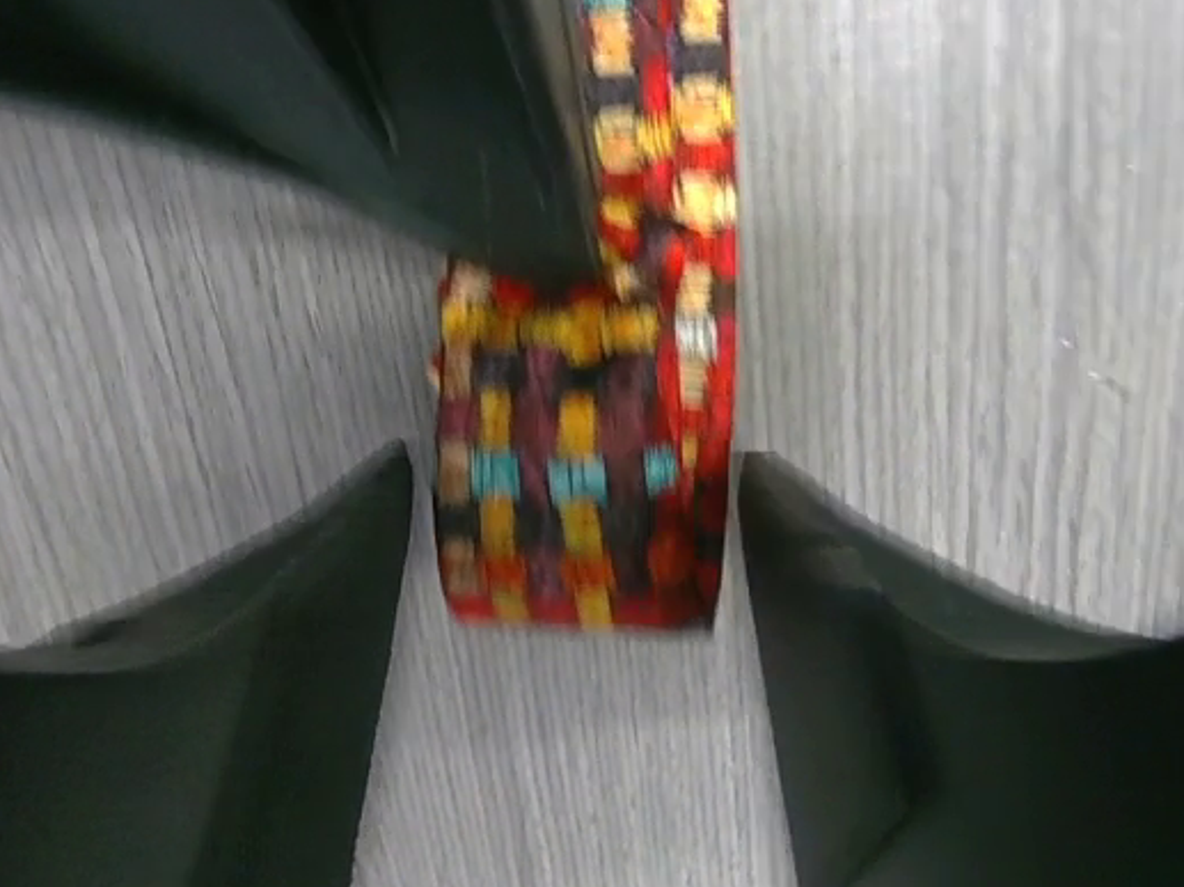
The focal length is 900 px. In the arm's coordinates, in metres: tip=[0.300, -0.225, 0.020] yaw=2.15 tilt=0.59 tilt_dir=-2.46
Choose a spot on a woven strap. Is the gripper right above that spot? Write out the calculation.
Woven strap: at (589, 395)
Where the gripper would land: (584, 463)
Offset right in the picture: about 0.003 m
Offset up in the picture: about 0.019 m
Picture right, in the arm's axes = (cos(yaw), sin(yaw)) = (cos(2.15), sin(2.15)) = (-0.547, 0.837)
Picture up, in the arm's axes = (-sin(yaw), cos(yaw)) = (-0.837, -0.547)
Move = offset right * picture right + offset up * picture up = 0.003 * (-0.547, 0.837) + 0.019 * (-0.837, -0.547) = (-0.018, -0.008) m
Goal = tip + move = (0.300, -0.225) + (-0.018, -0.008) = (0.282, -0.233) m
Length of the move = sqrt((-0.018)^2 + (-0.008)^2) = 0.01970 m
Lined up (within 0.02 m)? 0.01970 < 0.02, so yes
